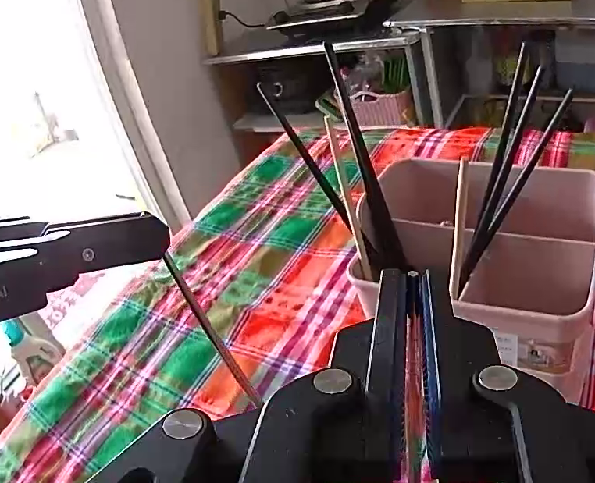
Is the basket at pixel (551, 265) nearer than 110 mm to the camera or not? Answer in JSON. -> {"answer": false}
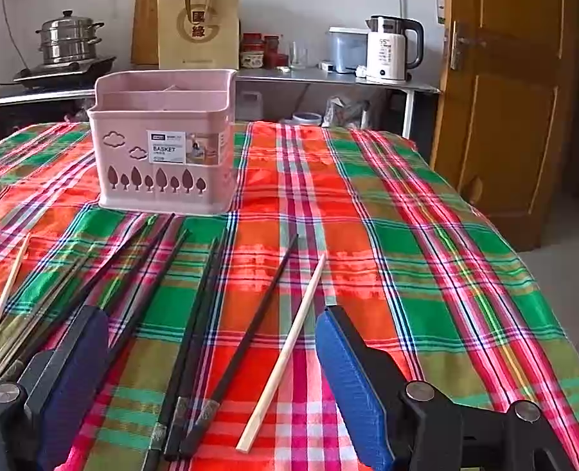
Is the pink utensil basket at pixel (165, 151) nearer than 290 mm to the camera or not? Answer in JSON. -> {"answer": false}
